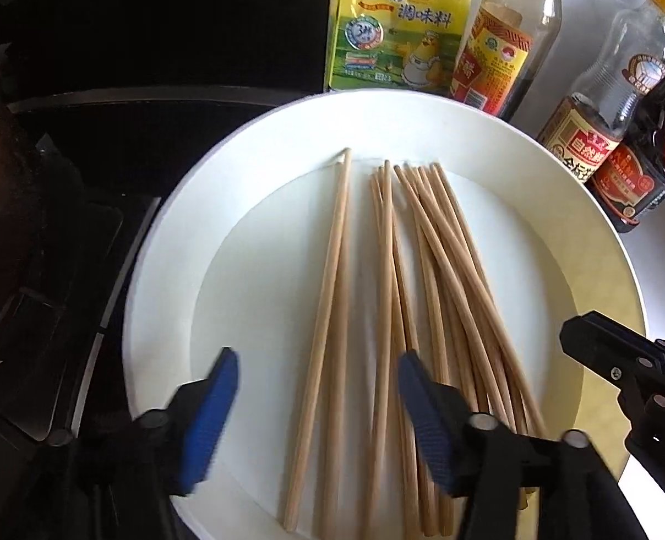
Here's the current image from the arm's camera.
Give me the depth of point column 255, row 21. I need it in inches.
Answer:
8.9
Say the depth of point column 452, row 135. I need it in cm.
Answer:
21.7
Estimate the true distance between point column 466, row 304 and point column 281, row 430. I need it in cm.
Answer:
12.7
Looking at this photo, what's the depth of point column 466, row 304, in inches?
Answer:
7.5
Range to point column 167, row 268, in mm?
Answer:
146
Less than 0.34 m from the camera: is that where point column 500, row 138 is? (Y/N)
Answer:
Y
